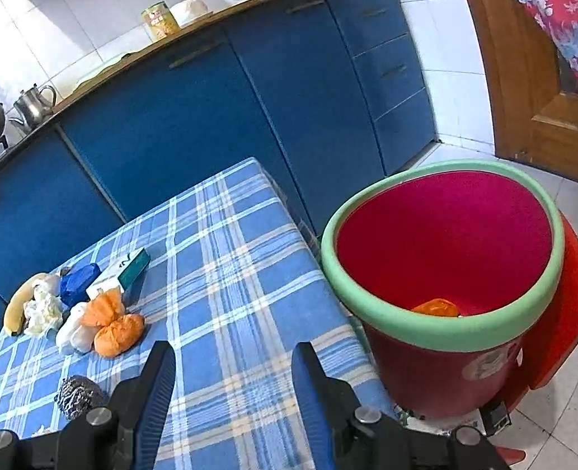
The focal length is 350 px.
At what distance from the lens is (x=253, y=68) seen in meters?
0.837

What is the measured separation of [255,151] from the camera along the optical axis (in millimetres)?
922

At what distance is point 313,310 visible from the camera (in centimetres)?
26.3

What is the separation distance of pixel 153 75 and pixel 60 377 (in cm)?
67.3

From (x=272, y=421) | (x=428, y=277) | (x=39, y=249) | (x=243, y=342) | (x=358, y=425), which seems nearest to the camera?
(x=358, y=425)

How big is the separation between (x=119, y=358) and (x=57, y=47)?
1.187 meters

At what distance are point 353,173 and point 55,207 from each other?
0.925 meters

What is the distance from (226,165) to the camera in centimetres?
88.3

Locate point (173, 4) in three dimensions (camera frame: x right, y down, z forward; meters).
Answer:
(-0.407, -0.922, 1.073)

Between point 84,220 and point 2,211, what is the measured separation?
0.209m

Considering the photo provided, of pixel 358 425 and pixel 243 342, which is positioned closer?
pixel 358 425

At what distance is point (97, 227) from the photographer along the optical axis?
28.78 inches

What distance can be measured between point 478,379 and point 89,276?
1.585 ft

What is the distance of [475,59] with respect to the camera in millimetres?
1014

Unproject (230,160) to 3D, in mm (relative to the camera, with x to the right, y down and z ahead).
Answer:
(-150, -199, 888)

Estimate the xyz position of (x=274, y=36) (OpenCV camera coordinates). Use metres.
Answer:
(-0.020, -0.549, 0.839)

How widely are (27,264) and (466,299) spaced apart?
0.905m

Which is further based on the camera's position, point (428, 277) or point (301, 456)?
point (428, 277)

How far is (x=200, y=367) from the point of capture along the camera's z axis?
0.837 feet

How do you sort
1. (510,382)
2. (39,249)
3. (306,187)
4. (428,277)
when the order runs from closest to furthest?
(510,382)
(428,277)
(39,249)
(306,187)

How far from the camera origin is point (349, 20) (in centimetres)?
96.0

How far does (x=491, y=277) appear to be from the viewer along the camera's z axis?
408 millimetres

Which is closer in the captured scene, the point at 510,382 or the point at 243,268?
the point at 243,268
